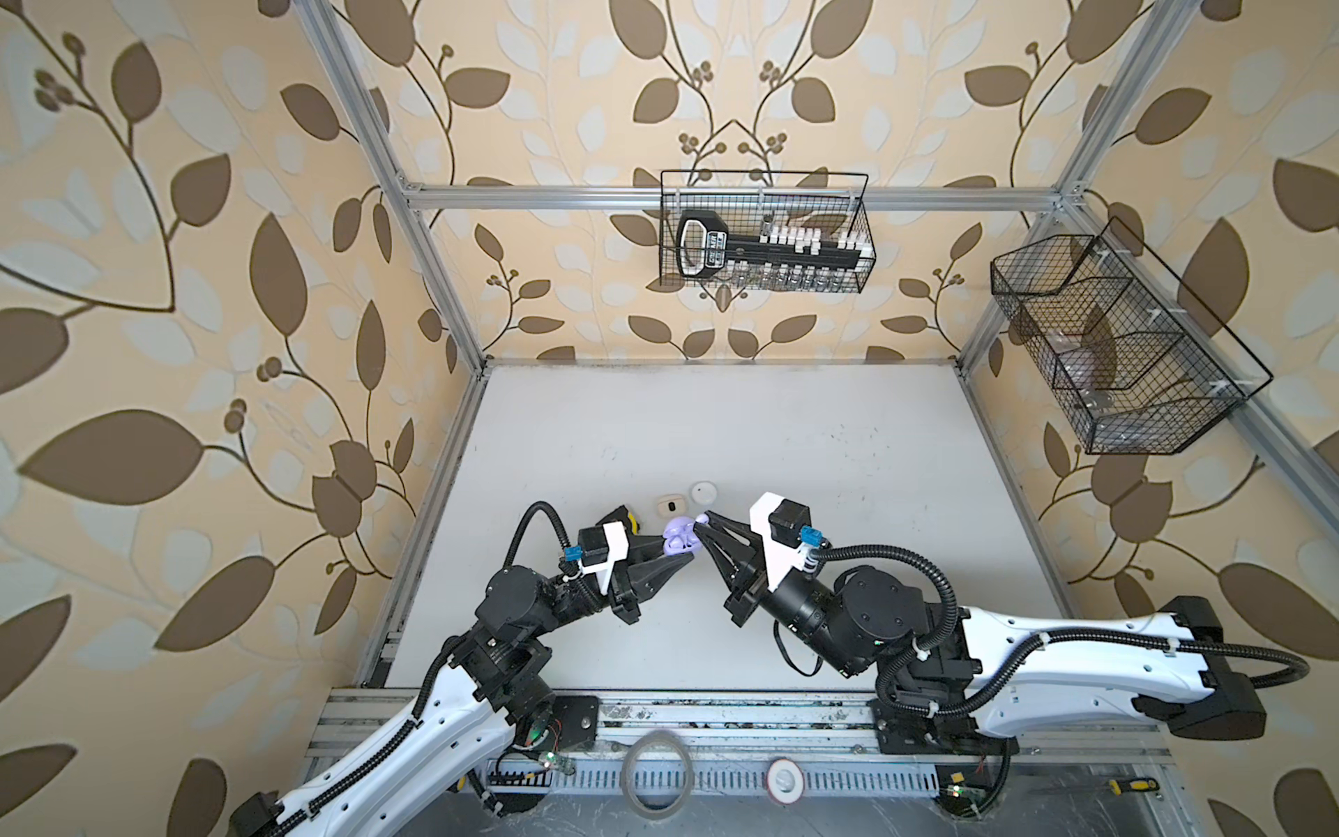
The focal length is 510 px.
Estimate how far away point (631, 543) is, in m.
0.59
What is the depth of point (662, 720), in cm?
76.4
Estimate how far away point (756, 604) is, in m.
0.47
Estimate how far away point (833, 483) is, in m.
1.00
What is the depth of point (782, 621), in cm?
48.8
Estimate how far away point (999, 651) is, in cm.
45.3
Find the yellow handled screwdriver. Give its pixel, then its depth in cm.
(1118, 787), 69.5 cm
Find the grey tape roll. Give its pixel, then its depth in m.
(629, 762), 0.686 m
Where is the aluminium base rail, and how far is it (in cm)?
(669, 745), 69.7 cm
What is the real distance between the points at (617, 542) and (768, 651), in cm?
19.8
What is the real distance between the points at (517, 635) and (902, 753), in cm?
57.1
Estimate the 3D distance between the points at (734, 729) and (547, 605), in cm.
40.1
